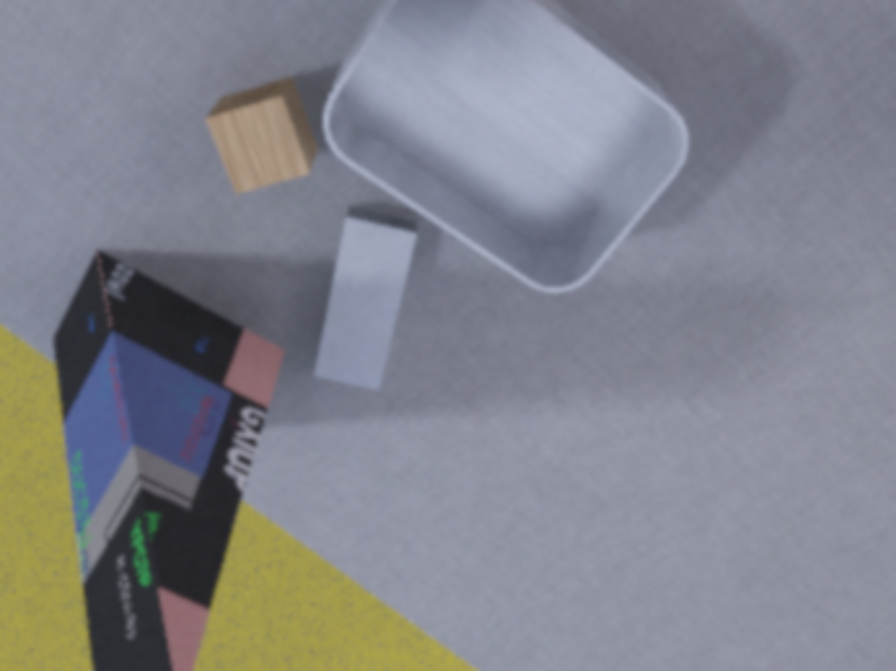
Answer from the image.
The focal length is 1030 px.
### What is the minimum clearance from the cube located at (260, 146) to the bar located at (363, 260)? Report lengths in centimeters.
about 2.4 cm

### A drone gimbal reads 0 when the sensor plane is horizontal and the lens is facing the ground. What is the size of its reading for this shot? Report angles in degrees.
about 27 deg

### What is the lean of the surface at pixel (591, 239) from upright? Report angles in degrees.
about 0 deg

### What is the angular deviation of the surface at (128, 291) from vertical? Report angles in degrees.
about 0 deg

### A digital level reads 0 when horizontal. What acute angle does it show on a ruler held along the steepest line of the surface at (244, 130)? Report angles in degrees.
about 0 deg

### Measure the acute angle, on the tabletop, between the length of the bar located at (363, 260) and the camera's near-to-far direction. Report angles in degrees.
about 14 deg

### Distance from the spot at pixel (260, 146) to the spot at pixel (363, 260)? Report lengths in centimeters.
about 6.0 cm

